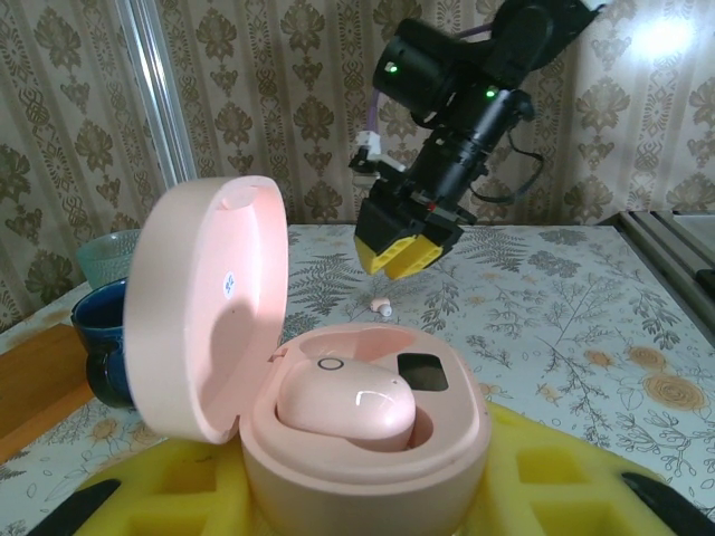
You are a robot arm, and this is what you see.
**Question:** In pixel coordinates where y counts downward from the top row, which of the earbud at (355, 401) or the lid at (225, 237) has the larger y value?
**Answer:** The earbud

**Question:** Would choosing the earbud at (355, 401) be an error if the request was for whichever of the earbud at (355, 401) and the lid at (225, 237) is further left in the image?
**Answer:** Yes

**Question:** Which is nearer the right edge of the frame, the lid at (225, 237) or the earbud at (355, 401)?
**Answer:** The earbud

**Question:** In pixel coordinates where y counts downward from the top row, which of the lid at (225, 237) or the earbud at (355, 401) has the smaller y value?
**Answer:** The lid

